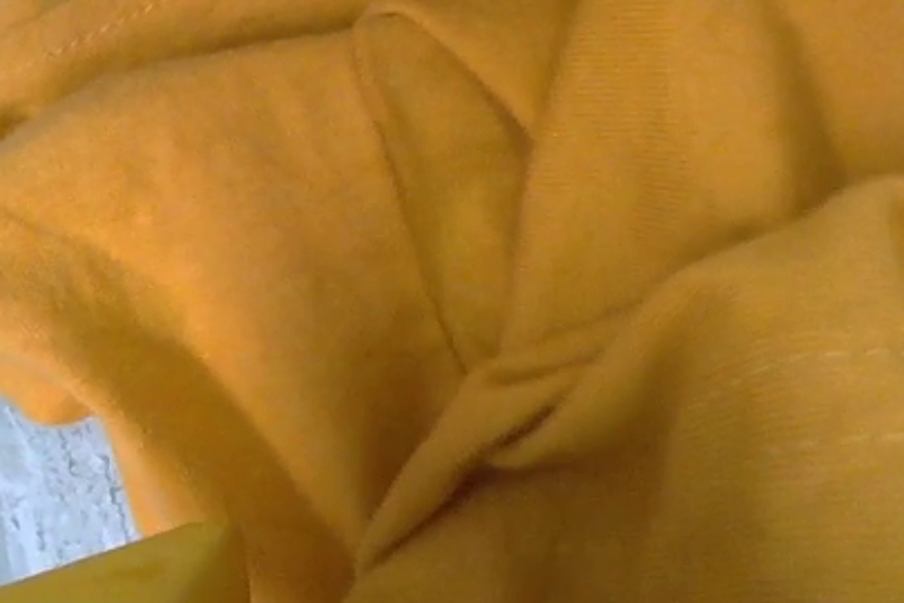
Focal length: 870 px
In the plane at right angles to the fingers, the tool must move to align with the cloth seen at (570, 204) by 1.4 cm to the right and 3.4 cm up.
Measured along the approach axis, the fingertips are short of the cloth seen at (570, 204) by 1.6 cm.
